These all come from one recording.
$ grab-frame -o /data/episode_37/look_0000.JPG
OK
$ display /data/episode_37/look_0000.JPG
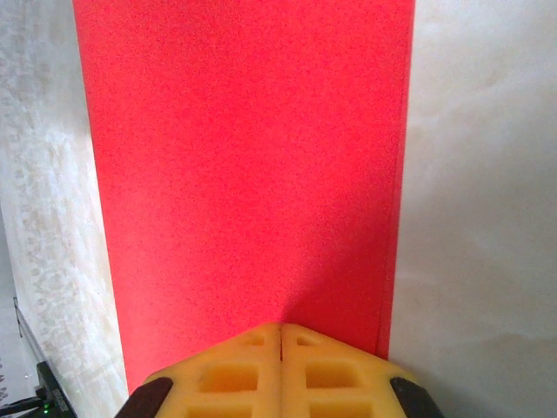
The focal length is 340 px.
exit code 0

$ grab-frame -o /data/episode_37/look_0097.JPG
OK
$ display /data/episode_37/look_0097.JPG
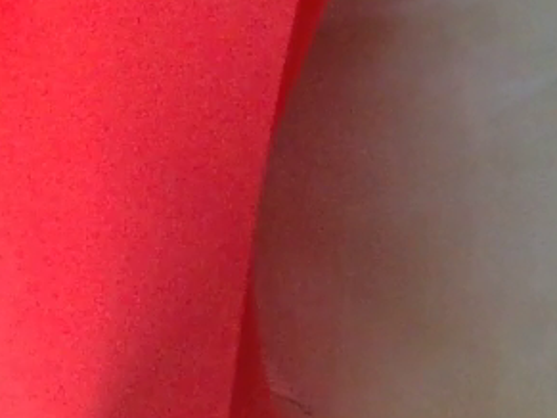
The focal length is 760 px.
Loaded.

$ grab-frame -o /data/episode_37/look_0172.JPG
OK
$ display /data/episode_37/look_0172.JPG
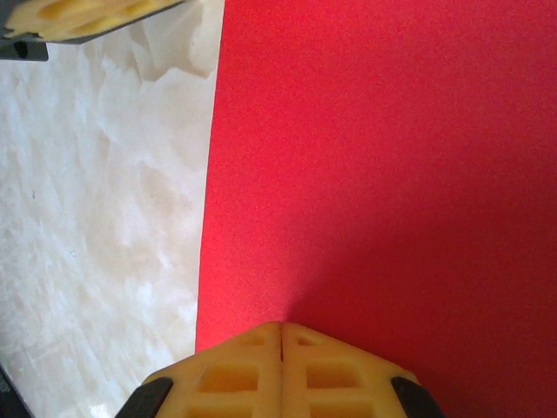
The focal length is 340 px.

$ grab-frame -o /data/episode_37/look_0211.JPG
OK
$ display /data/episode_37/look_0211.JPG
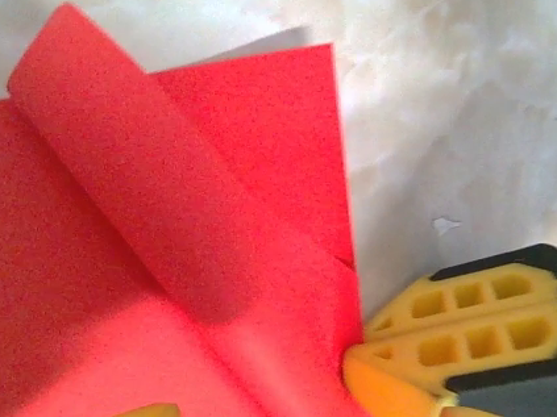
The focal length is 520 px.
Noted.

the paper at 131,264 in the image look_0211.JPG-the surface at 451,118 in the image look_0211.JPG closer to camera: paper at 131,264 in the image look_0211.JPG
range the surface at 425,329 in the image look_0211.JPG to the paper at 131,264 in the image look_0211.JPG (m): 0.081
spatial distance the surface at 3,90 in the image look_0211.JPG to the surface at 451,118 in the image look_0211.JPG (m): 0.134
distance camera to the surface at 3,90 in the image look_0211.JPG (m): 0.095
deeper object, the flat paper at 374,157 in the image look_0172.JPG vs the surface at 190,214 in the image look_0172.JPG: surface at 190,214 in the image look_0172.JPG
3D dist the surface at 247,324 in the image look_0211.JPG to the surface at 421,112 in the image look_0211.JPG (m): 0.090
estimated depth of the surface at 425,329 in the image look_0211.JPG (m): 0.141
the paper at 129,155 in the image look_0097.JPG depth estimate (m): 0.112
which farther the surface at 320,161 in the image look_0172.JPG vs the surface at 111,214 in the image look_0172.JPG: surface at 111,214 in the image look_0172.JPG
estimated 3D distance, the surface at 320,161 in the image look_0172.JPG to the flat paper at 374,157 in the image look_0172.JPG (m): 0.013
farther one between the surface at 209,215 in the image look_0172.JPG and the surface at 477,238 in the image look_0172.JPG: surface at 209,215 in the image look_0172.JPG
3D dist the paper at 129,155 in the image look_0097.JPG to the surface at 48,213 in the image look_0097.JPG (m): 0.025
